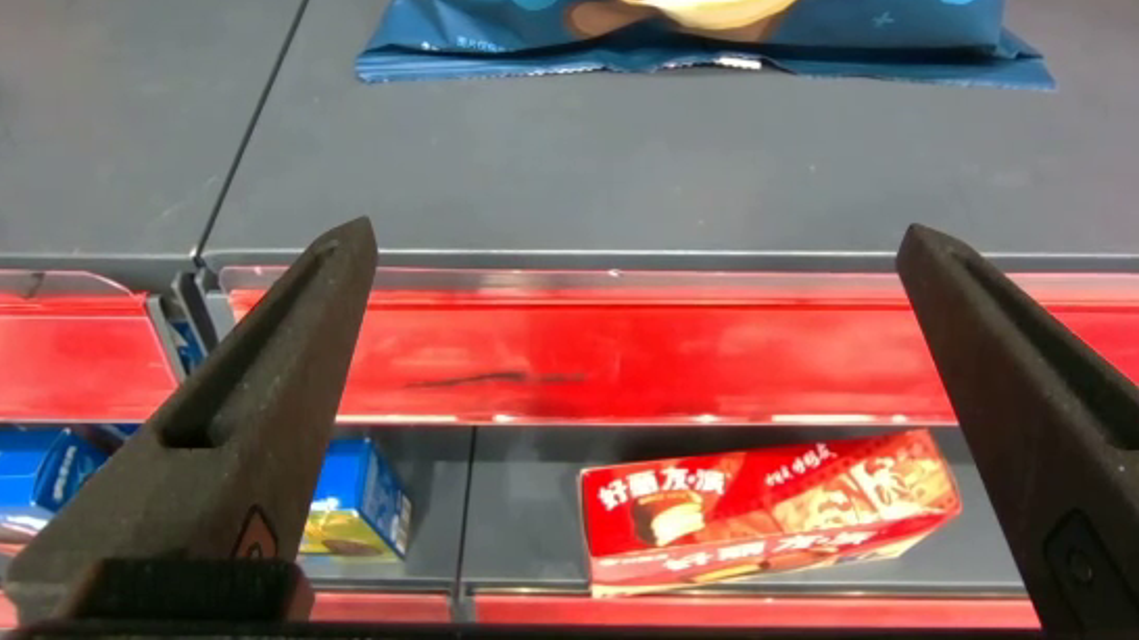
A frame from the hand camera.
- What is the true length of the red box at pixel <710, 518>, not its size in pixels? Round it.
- about 24 cm
